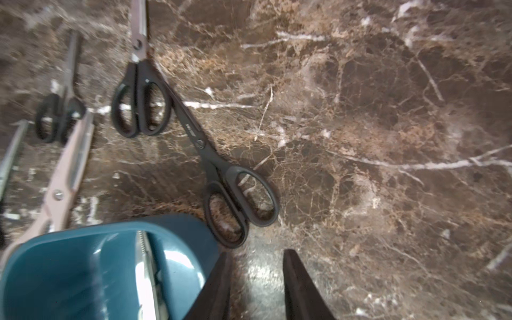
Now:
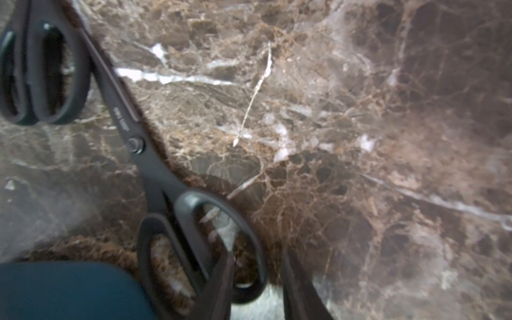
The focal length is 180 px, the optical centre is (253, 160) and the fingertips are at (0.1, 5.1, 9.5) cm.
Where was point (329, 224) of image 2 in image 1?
[310, 179]
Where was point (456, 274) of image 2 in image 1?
[379, 199]
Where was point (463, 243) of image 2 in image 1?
[381, 182]
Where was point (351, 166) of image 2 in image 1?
[319, 146]
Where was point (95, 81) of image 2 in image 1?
[173, 109]
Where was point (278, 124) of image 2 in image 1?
[278, 127]
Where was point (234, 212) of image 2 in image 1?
[258, 176]
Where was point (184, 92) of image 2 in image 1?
[225, 113]
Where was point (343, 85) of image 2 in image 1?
[311, 104]
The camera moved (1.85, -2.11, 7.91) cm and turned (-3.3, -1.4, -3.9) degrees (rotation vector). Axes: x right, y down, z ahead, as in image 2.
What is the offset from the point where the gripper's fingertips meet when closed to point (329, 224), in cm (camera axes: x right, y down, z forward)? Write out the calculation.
Match in image 1: (310, 179)
Lens distortion: small
Without the rotation = (310, 179) rotated by (3.3, 1.4, 3.9) degrees = (313, 173)
Shift in y = 173 - 224 = -51 px
Pixels from centre = 173 - 160 = 13 px
Depth = (focal length × move down - pixels from centre × move ahead) / shift = (180 × (-2.11) - 13 × 7.91) / (-51) = (-379.8 - 102.83) / (-51) = -482.63 / (-51) = 9.5 cm
Right of the camera ≈ 4.0 cm
Down from the camera ≈ 3.2 cm
From the fingertips = (right, down, depth) - fingertips = (4.0, 3.2, 9.5) - (0.1, 5.1, 9.5) = (3.9, -1.9, 0.0) cm
Between the fingers? maybe
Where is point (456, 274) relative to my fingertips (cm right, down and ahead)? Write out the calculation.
Match in image 1: (379, 199)
Lens distortion: small
Without the rotation = (379, 199) rotated by (3.3, 1.4, 3.9) degrees = (381, 197)
Shift in y = 197 - 274 = -77 px
Pixels from centre = 197 - 160 = 37 px
Depth = (focal length × move down - pixels from centre × move ahead) / shift = (180 × (-2.11) - 37 × 7.91) / (-77) = (-379.8 - 292.67) / (-77) = -672.47 / (-77) = 8.7 cm
Right of the camera ≈ 9.9 cm
Down from the camera ≈ 5.2 cm
From the fingertips = (right, down, depth) - fingertips = (9.9, 5.2, 8.7) - (0.1, 5.1, 9.5) = (9.8, 0.1, -0.8) cm
Between the fingers? no
